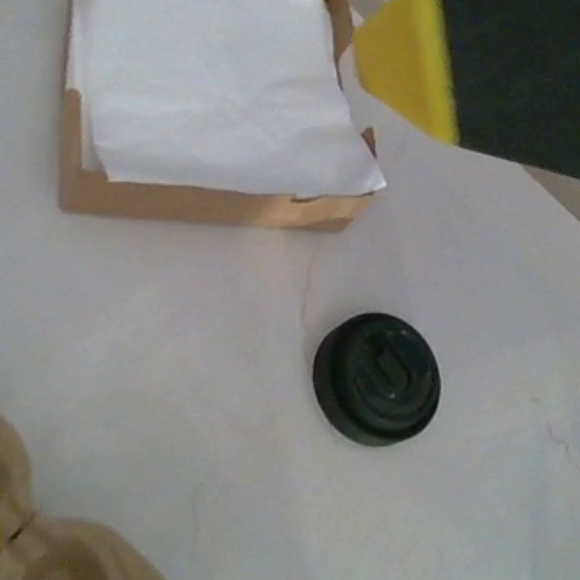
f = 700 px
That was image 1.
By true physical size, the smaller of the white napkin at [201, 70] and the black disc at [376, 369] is the black disc.
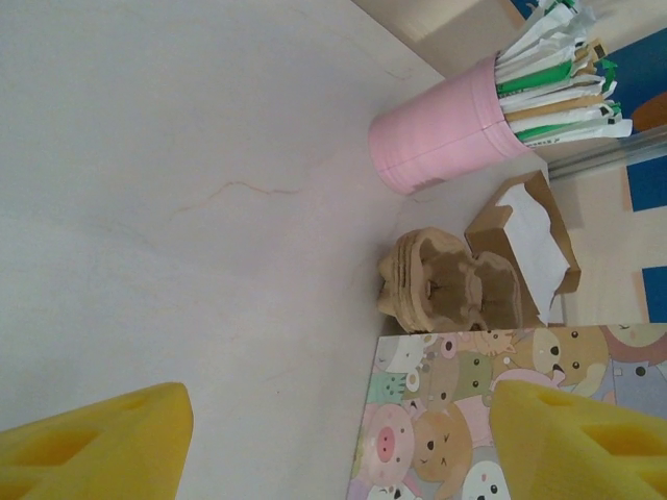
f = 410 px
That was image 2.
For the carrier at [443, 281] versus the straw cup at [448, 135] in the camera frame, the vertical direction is down.
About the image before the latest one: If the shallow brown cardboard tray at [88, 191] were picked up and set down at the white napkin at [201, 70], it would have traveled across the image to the right.
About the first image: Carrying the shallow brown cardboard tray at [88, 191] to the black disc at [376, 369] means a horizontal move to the right in the frame.
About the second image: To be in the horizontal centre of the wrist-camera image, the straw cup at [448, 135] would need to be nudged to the left.
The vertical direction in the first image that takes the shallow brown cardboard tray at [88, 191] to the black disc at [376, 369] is down.
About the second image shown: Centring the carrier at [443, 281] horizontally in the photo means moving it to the left.
